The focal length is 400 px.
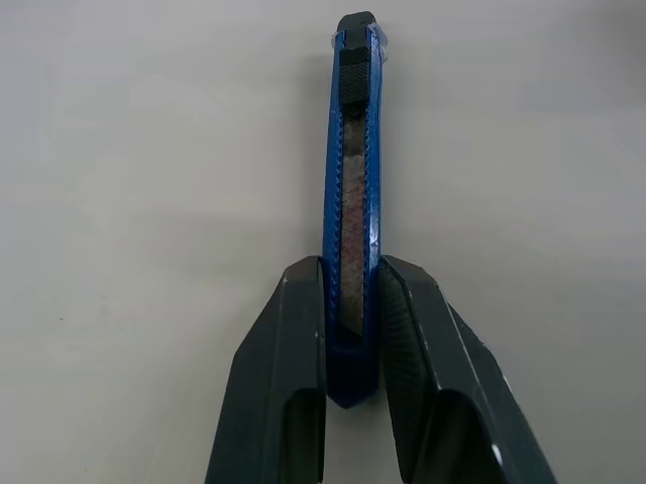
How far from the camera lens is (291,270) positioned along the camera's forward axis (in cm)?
8.5

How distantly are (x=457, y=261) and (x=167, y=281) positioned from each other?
77mm

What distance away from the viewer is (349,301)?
3.48 inches

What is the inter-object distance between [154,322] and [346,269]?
5.3 cm

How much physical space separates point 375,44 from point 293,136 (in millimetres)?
35

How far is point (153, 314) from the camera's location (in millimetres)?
105

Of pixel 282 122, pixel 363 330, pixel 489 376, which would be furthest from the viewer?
pixel 282 122

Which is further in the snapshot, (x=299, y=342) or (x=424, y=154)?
(x=424, y=154)

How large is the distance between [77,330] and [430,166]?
107mm

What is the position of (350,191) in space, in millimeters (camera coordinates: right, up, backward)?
(7, 13, -99)

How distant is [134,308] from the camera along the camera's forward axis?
107mm

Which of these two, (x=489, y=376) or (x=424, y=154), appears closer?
(x=489, y=376)

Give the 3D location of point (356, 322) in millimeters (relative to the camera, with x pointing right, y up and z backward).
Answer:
(7, -17, -86)

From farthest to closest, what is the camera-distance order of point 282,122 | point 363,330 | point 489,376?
point 282,122, point 363,330, point 489,376

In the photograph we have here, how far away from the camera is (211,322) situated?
102 millimetres

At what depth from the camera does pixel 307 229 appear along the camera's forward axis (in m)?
0.109

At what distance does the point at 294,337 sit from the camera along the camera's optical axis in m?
0.065

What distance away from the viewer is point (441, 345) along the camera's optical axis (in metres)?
0.063

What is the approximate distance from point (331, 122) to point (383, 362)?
0.063 m

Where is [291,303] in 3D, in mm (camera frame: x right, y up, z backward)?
(-6, -11, -71)

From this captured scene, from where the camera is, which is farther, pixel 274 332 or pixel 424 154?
pixel 424 154

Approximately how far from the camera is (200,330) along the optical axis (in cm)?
10.1

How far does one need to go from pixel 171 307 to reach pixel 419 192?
0.244 feet
